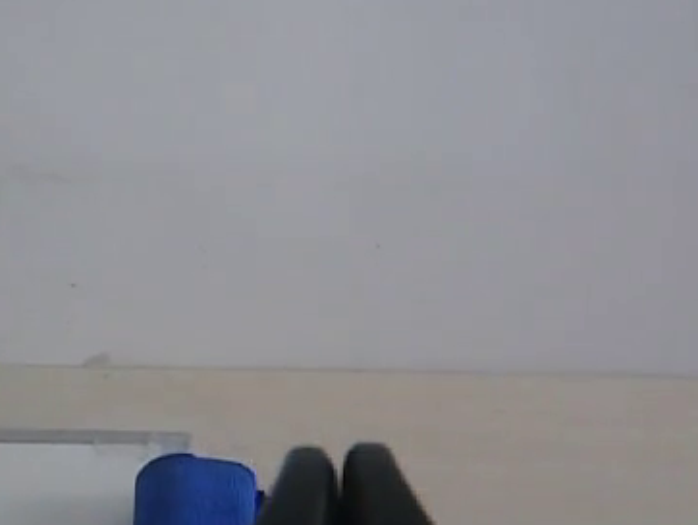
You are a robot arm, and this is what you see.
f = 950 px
Input: From the camera's point of view, is the spot at pixel (x=8, y=446) or the spot at pixel (x=432, y=356) farther away? Use a full sentence.
Output: Of the pair the spot at pixel (x=432, y=356) and the spot at pixel (x=8, y=446), the one farther out is the spot at pixel (x=432, y=356).
Input: Find the distance between the spot at pixel (x=247, y=192) and the camera. Use a full sentence.
Output: In camera coordinates, the spot at pixel (x=247, y=192) has a depth of 0.644 m.
Input: How far is the spot at pixel (x=486, y=421) from where the picture was taken? Use a full sentence.
Output: Seen from the camera, the spot at pixel (x=486, y=421) lies at a depth of 0.624 m.
Input: Tell me the distance from the viewpoint to the spot at pixel (x=162, y=41). Use a full sentence.
Output: The estimated depth of the spot at pixel (x=162, y=41) from the camera is 0.604 m.
Input: Camera-to-spot at pixel (x=51, y=442) range? Use a full sentence.
Output: From the lens, the spot at pixel (x=51, y=442) is about 0.601 m away.
Input: What's the camera depth reading for the spot at pixel (x=373, y=95)? Use a full sentence.
Output: The spot at pixel (x=373, y=95) has a depth from the camera of 0.612 m.
Input: what is distance between the spot at pixel (x=247, y=192) and the spot at pixel (x=486, y=421)
Use a full sentence.
Output: Going straight from the spot at pixel (x=247, y=192) to the spot at pixel (x=486, y=421) covers 0.221 m.
